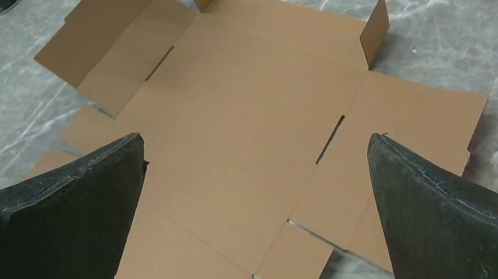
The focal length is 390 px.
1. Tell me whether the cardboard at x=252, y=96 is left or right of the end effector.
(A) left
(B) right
A
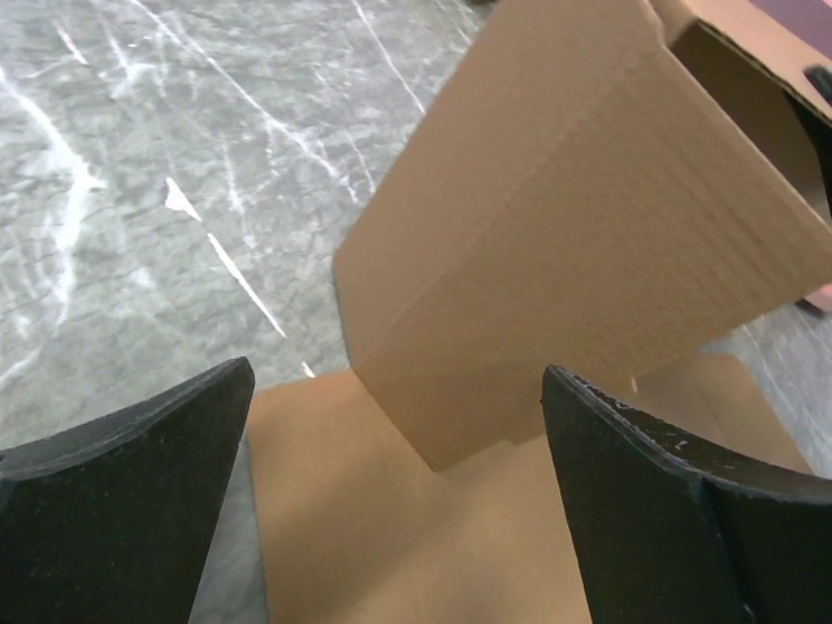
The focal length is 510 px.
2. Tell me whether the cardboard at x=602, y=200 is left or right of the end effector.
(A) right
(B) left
A
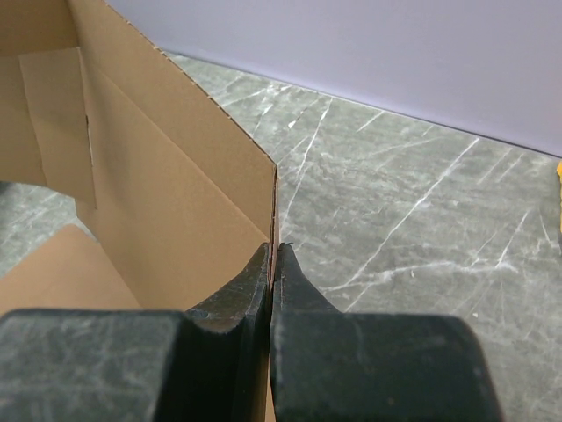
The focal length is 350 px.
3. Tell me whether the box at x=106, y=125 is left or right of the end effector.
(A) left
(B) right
A
